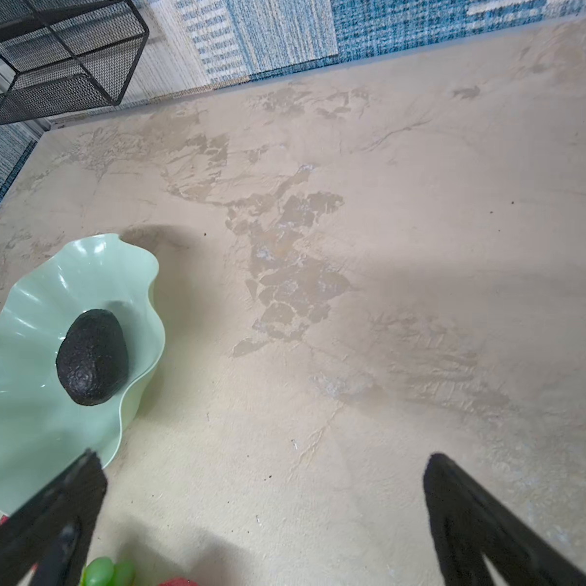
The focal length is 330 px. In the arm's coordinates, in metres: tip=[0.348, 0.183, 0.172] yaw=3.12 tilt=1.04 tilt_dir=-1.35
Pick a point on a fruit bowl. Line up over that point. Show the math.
Fruit bowl: pixel (26, 430)
Going straight down, the gripper lands at: (349, 486)
Error right in the image ~ -0.291 m
Error up in the image ~ 0.048 m
Image right, in the arm's axes = (cos(yaw), sin(yaw)) = (cos(3.12), sin(3.12)) = (-1.000, 0.022)
Image up, in the arm's axes = (-sin(yaw), cos(yaw)) = (-0.022, -1.000)
Move = error right * image right + error up * image up = -0.291 * (-1.000, 0.022) + 0.048 * (-0.022, -1.000) = (0.290, -0.054) m
New position = tip + move = (0.348, 0.183) + (0.290, -0.054) = (0.638, 0.129) m
Distance to move = sqrt(0.290**2 + (-0.054)**2) = 0.295 m
Lined up to begin with (within 0.02 m)? 0.295 >= 0.02, so no
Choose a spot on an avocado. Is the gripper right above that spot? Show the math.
Avocado: pixel (91, 355)
Going straight down, the gripper lands at: (349, 486)
Error right in the image ~ -0.197 m
Error up in the image ~ 0.095 m
Image right, in the arm's axes = (cos(yaw), sin(yaw)) = (cos(3.12), sin(3.12)) = (-1.000, 0.022)
Image up, in the arm's axes = (-sin(yaw), cos(yaw)) = (-0.022, -1.000)
Move = error right * image right + error up * image up = -0.197 * (-1.000, 0.022) + 0.095 * (-0.022, -1.000) = (0.195, -0.099) m
New position = tip + move = (0.348, 0.183) + (0.195, -0.099) = (0.543, 0.084) m
Distance to move = sqrt(0.195**2 + (-0.099)**2) = 0.219 m
Lined up (within 0.02 m)? 0.219 >= 0.02, so no
